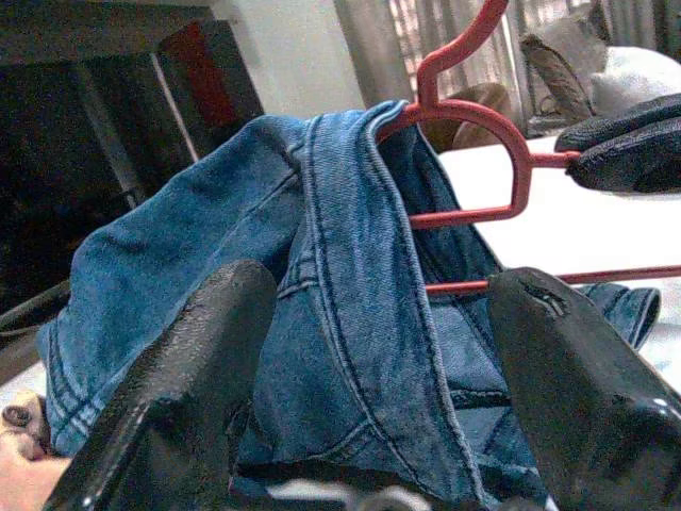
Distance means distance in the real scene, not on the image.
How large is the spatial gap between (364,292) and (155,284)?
0.414 ft

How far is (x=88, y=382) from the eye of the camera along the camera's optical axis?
0.199 meters

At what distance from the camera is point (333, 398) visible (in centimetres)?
17.0

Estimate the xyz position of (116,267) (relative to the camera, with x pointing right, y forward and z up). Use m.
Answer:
(-0.116, 0.221, -0.006)

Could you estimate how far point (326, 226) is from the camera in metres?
0.153

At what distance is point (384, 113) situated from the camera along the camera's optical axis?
6.80 inches

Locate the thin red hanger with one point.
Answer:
(485,139)

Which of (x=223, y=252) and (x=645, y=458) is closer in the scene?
(x=645, y=458)

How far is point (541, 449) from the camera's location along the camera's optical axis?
0.076m

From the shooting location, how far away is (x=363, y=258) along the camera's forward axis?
149mm

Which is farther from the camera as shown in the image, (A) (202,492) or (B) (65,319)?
(B) (65,319)

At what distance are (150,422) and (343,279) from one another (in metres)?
0.098

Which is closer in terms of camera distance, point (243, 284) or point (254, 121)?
point (243, 284)

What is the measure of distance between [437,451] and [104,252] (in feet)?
0.607

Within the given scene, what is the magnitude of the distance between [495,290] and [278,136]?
0.122 m

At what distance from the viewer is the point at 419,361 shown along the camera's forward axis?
14.4cm

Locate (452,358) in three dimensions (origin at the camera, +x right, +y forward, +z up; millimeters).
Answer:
(61, 241, -57)

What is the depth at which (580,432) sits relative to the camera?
0.211 ft
